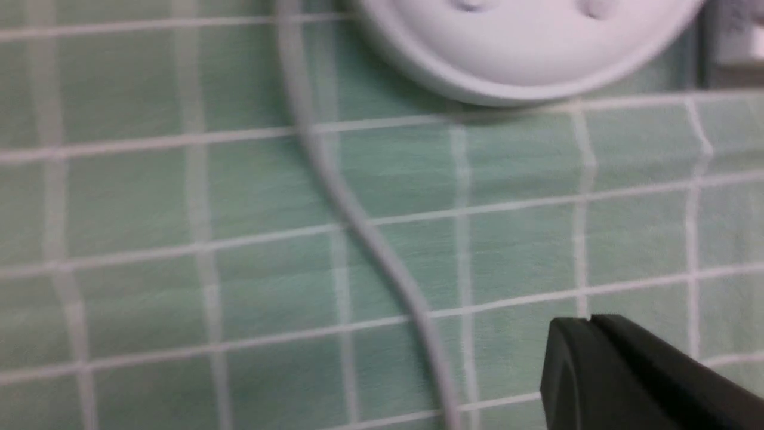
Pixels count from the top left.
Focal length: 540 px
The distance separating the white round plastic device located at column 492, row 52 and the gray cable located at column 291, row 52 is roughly 0.073 meters.
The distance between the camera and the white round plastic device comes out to 0.178 meters.
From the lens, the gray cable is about 0.198 meters away.
